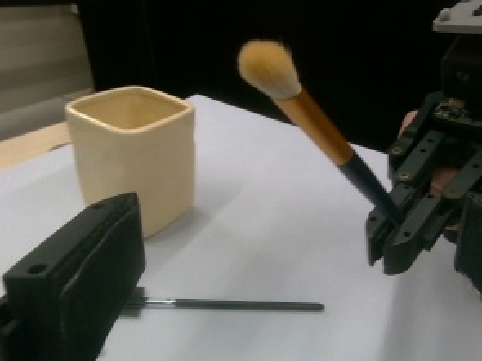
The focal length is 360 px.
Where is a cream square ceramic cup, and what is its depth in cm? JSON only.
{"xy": [144, 141], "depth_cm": 26.3}
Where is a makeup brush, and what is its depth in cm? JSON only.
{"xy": [263, 61], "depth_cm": 6.7}
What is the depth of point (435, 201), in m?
0.168
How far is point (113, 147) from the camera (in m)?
0.262
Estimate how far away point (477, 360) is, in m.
0.256
